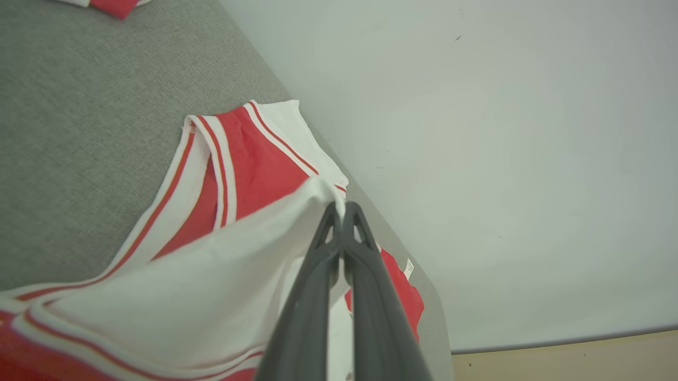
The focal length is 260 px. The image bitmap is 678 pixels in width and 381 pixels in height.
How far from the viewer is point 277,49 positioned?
466mm

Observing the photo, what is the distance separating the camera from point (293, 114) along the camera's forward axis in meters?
0.312

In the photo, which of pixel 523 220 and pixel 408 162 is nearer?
pixel 408 162

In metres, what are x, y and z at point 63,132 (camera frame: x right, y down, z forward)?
(-0.136, -0.025, 0.121)

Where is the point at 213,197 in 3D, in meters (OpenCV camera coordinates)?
(-0.087, 0.010, 0.178)

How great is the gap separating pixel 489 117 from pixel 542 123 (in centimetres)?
10.6

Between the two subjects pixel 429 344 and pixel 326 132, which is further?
pixel 326 132

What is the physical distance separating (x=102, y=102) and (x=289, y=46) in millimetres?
380

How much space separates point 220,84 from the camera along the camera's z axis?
0.725 ft

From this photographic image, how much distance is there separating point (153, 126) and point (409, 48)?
0.415m

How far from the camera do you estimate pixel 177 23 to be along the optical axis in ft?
0.668

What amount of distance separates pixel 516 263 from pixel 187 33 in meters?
0.981

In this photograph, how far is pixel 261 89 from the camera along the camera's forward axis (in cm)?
27.3

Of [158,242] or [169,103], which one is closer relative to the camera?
[158,242]

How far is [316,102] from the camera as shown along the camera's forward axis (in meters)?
0.525

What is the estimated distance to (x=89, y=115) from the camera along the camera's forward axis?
132 millimetres

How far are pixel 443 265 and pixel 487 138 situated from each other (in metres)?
0.484

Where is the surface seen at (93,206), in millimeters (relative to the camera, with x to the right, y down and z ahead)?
(-121, 12, 123)

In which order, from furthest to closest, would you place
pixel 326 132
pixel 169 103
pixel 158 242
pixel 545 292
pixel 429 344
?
pixel 545 292 → pixel 326 132 → pixel 429 344 → pixel 169 103 → pixel 158 242

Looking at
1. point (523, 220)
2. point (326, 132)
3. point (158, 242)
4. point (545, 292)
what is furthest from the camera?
point (545, 292)

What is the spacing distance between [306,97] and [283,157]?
30.1 cm

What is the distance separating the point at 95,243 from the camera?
0.391 ft

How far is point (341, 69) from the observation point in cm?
47.6
